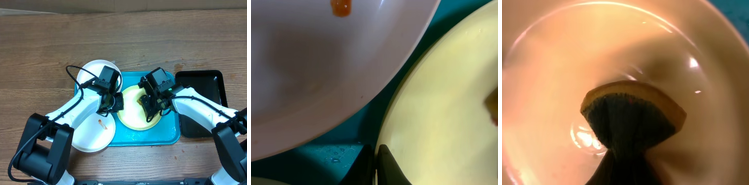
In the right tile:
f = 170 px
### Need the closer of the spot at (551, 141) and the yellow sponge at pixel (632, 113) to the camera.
the yellow sponge at pixel (632, 113)

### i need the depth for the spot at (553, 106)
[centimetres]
11.3 centimetres

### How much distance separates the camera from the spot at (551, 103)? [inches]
4.4 inches

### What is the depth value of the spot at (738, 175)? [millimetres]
92 millimetres

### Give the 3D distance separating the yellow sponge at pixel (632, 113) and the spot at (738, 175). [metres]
0.068 metres

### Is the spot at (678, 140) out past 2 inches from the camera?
yes

